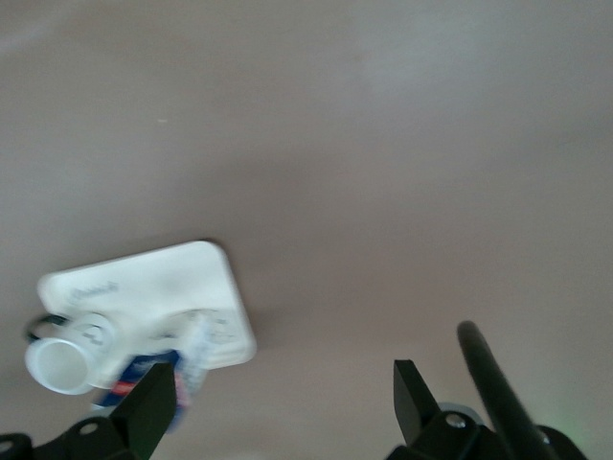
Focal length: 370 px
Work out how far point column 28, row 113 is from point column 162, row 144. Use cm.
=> Roughly 19.0 centimetres in a straight line.
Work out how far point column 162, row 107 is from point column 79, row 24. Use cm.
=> Roughly 14.1 centimetres in a straight line.
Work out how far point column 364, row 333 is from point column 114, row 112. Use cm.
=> Roughly 49.7 centimetres in a straight line.
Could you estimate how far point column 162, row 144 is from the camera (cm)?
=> 52.1 centimetres, roughly.
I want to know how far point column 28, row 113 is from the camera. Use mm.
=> 513 millimetres, roughly.
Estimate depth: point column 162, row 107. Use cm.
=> 50.6 centimetres.
